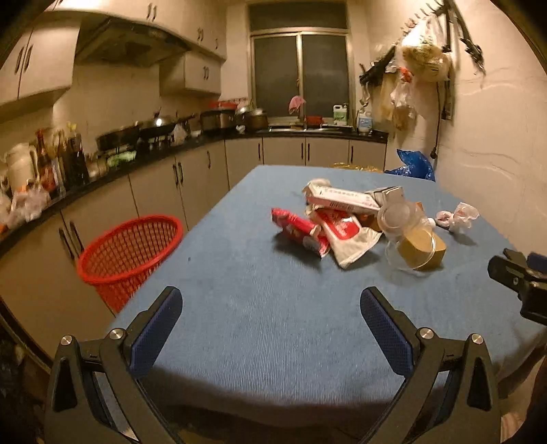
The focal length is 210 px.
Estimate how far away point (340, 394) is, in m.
0.11
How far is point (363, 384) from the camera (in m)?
0.11
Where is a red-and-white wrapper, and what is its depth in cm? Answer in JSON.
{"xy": [299, 229], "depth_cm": 25.0}
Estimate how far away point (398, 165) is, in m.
1.25
